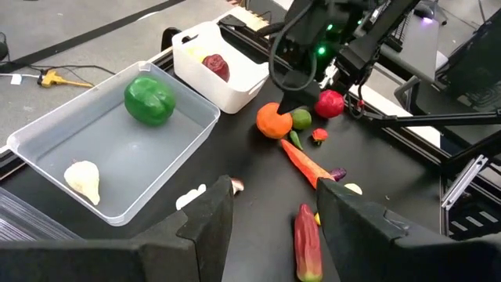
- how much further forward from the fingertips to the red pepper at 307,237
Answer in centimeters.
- 24.5 centimeters.
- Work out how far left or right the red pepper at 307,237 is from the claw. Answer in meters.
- Right by 0.080 meters.
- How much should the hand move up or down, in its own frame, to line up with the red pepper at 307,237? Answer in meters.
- Down by 0.235 meters.
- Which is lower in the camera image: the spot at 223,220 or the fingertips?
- The spot at 223,220.
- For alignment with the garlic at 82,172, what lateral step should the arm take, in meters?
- Left by 0.255 meters.
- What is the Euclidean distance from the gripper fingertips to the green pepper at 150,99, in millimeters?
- 384 millimeters.
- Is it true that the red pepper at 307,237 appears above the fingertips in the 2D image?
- No.
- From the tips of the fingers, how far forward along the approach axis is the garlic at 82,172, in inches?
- 9.0 inches.
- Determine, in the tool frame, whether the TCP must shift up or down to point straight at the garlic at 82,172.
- Down.
